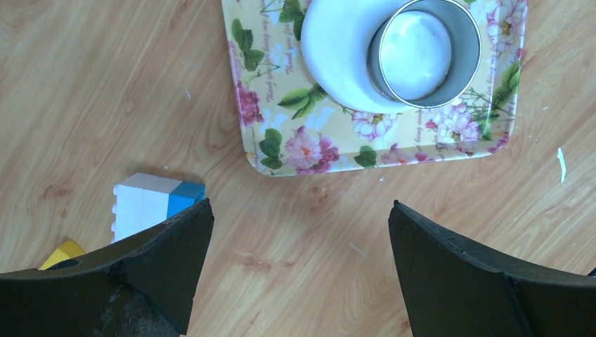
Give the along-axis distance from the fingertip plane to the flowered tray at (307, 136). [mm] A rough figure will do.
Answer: Roughly 98 mm.
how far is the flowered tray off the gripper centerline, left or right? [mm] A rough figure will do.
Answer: 5 mm to the right, approximately.
